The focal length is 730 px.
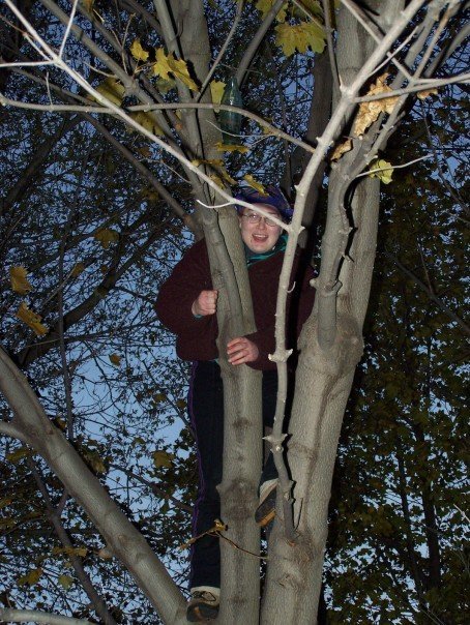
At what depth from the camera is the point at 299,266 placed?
3094 mm

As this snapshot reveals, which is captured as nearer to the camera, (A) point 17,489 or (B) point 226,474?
(B) point 226,474

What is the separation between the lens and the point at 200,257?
125 inches

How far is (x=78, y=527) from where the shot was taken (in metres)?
8.29

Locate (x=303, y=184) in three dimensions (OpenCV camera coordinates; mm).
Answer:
(131, -243, 1393)

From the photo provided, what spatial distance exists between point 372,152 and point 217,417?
167cm

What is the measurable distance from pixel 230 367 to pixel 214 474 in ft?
2.09

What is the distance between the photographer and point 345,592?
9016 mm

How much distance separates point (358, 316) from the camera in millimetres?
2311

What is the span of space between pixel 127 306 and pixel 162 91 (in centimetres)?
573

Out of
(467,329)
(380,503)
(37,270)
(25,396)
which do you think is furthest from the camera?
(380,503)

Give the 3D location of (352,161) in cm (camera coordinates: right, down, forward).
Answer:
(29, -37, 179)

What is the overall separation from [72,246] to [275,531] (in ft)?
19.1

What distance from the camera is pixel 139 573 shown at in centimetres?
259

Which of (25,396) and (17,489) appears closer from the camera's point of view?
(25,396)

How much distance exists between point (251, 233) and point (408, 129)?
261 inches

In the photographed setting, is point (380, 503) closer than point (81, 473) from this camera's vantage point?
No

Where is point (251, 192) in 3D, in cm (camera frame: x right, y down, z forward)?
(8, -56, 343)

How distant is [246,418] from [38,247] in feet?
19.3

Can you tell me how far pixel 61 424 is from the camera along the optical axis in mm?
4668

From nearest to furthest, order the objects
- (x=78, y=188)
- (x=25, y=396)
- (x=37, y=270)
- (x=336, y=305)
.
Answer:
(x=336, y=305), (x=25, y=396), (x=78, y=188), (x=37, y=270)

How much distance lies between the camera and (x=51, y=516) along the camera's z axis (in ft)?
10.6

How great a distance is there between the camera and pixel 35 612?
6.60ft
